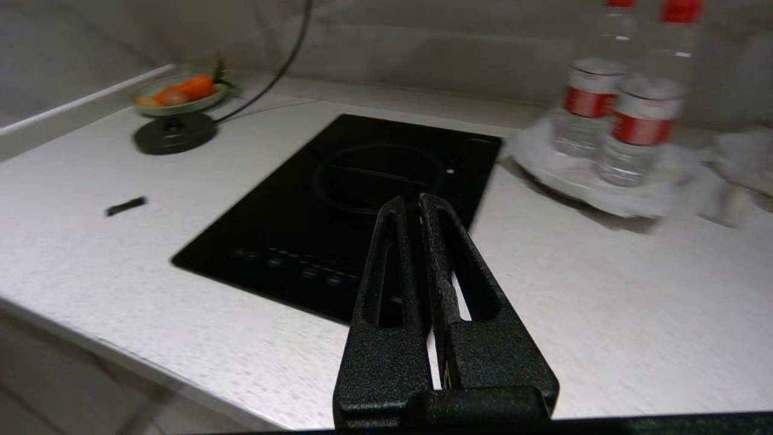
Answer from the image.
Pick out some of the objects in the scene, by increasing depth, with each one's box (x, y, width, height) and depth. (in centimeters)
1. clear bottle: [596, 0, 106, 187], 42.2 cm
2. black induction cooktop: [172, 115, 329, 207], 46.7 cm
3. clear bottle: [552, 0, 84, 157], 48.4 cm
4. white plastic bag: [716, 127, 57, 69], 51.7 cm
5. white round tray: [508, 116, 186, 102], 54.5 cm
6. black round base: [133, 113, 84, 42], 67.9 cm
7. orange vegetable: [175, 75, 41, 26], 78.9 cm
8. green bowl: [132, 74, 96, 43], 83.9 cm

